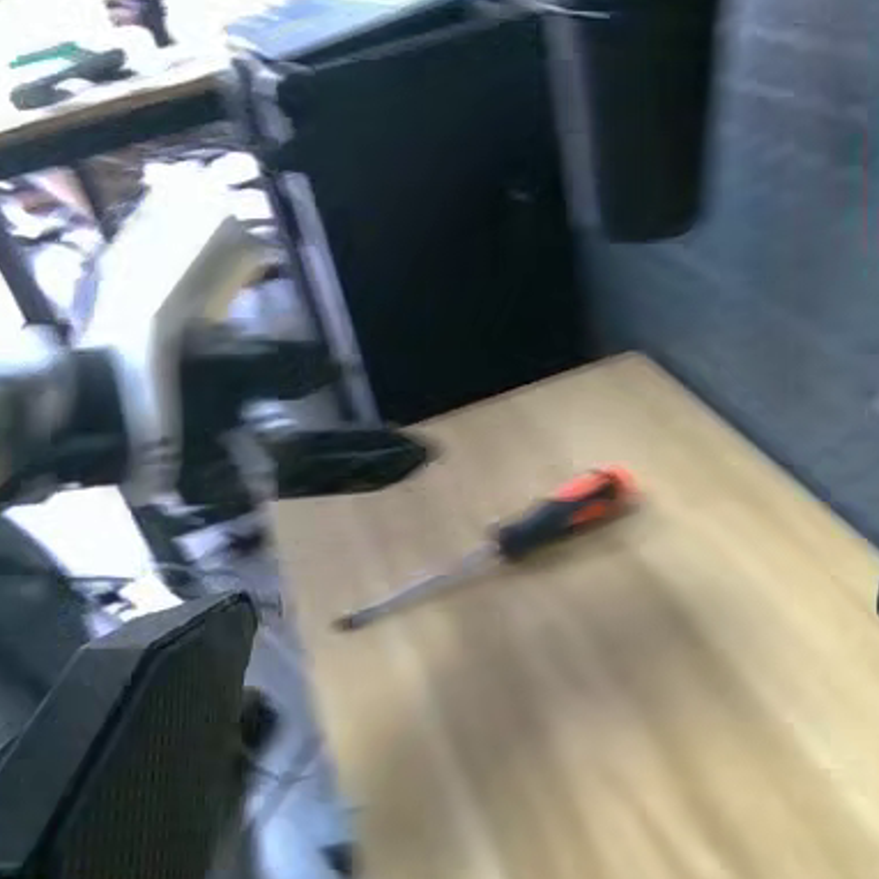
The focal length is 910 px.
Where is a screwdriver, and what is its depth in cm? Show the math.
Pixel: (594, 498)
Edge pixels: (336, 627), (634, 478)
Size in the image = √((634 - 336)² + (627 - 478)²) = 333 px
Real size ≈ 18.7 cm
Depth = focal length × real size / size in the image = 910 × 18.7 / 333 = 51.1 cm
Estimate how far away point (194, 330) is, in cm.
30.8
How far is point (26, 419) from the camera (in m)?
0.287
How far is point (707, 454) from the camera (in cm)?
53.7
